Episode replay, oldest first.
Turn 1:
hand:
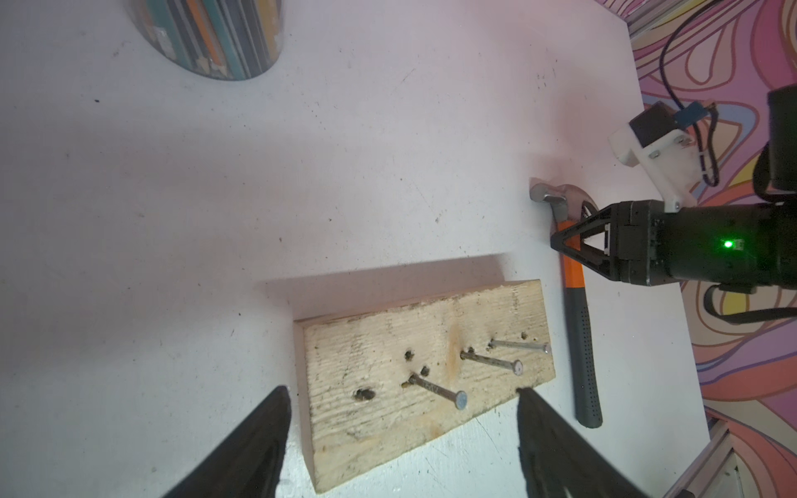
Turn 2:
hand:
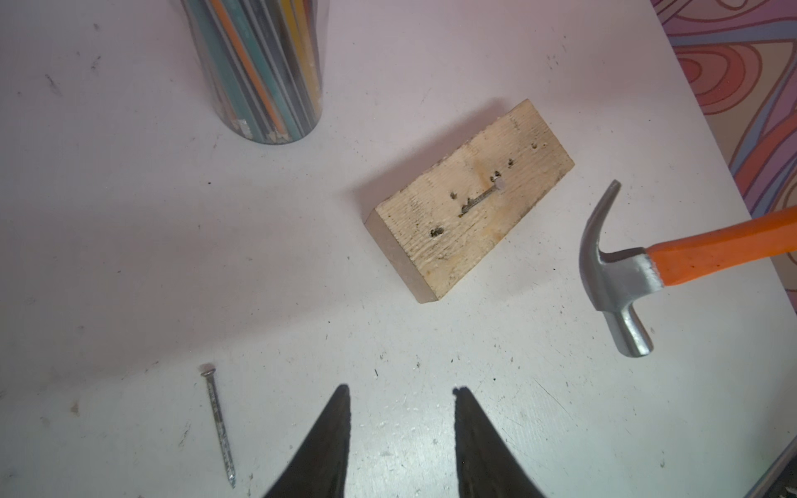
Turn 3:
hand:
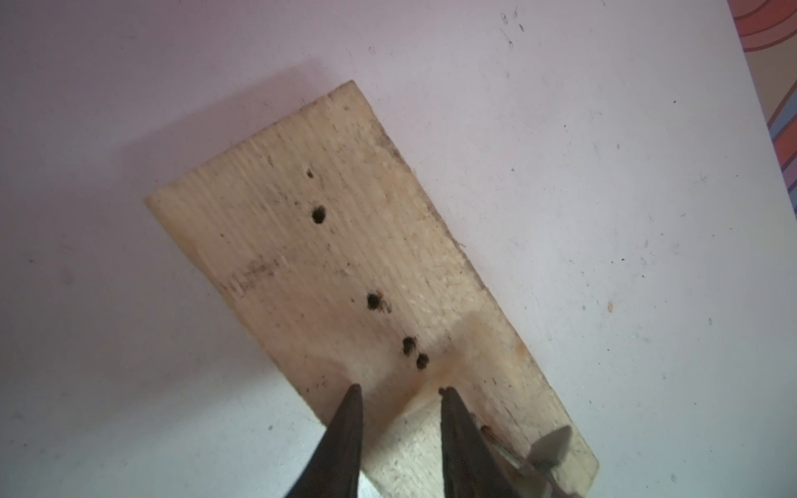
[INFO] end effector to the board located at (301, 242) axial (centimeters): 2.6
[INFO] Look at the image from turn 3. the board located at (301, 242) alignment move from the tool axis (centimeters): left by 3.5, then up by 4.5
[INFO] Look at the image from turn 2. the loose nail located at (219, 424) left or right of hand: left
